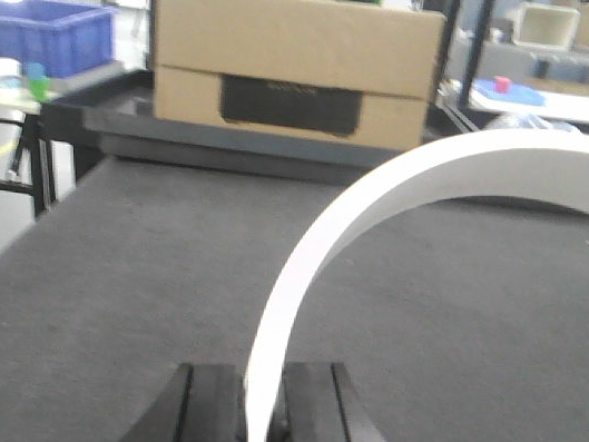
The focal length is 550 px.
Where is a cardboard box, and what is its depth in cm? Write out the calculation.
Position in the image: (314, 69)
Endpoints: (157, 49), (431, 82)
Apparent size = √((431 − 157)² + (82 − 49)²) = 276 px
True size ≈ 44.6 cm
Depth = focal length × true size / apparent size = 550 × 44.6 / 276 = 88.9 cm
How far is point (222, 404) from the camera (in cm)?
9.5
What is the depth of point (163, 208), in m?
0.80
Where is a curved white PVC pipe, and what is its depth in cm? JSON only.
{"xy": [559, 167], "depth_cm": 15.7}
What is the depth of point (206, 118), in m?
0.93
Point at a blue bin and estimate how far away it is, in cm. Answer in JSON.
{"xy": [65, 36], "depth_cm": 146.4}
